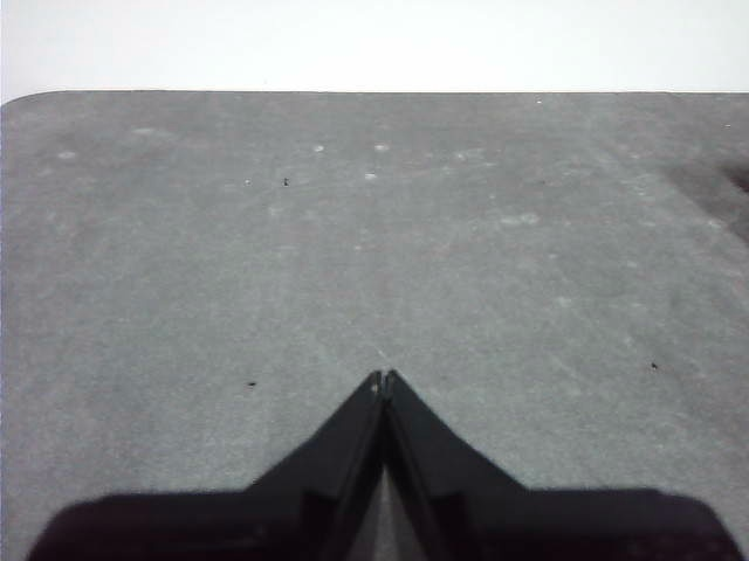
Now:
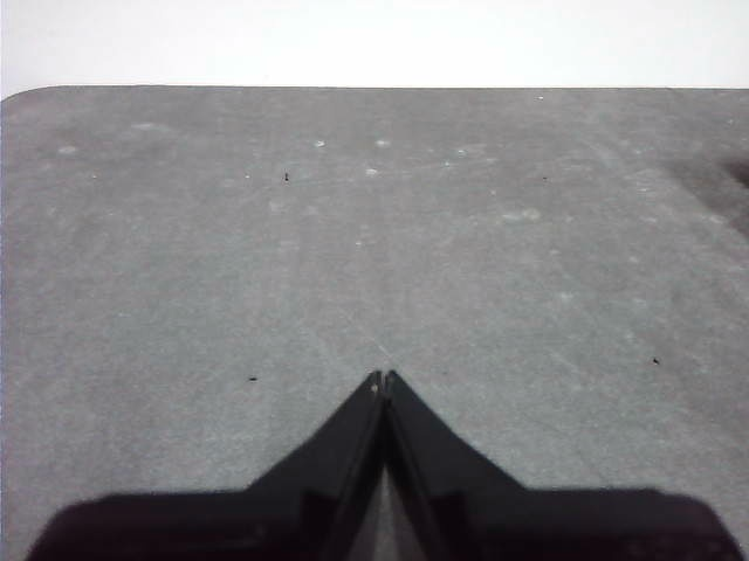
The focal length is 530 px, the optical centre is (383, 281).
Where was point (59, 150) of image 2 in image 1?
[58, 155]
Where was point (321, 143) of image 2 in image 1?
[320, 147]
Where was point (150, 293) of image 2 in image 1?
[149, 298]
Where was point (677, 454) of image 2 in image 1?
[675, 458]
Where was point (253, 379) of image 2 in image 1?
[252, 384]
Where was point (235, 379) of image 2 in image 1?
[235, 384]
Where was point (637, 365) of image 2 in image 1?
[635, 369]
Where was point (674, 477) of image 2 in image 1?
[673, 482]
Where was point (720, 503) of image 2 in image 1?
[719, 507]
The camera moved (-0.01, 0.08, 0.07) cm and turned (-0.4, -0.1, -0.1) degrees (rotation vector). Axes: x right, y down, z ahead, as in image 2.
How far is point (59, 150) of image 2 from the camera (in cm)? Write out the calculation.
Same point in image 1: (58, 155)
Lens distortion: small
Corrected for the turn = (58, 155) rotated by (0.4, 0.1, 0.1) degrees = (59, 151)
Disparity in y = 151 - 150 = 1 px, too small to triangulate
Depth by eye ~ 49.5 cm
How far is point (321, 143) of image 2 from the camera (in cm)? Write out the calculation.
Same point in image 1: (320, 147)
Lens distortion: small
Corrected for the turn = (320, 147) rotated by (0.4, 0.1, 0.1) degrees = (321, 143)
Disparity in x = 321 - 321 = 0 px, too small to triangulate
Depth by eye ~ 53.1 cm
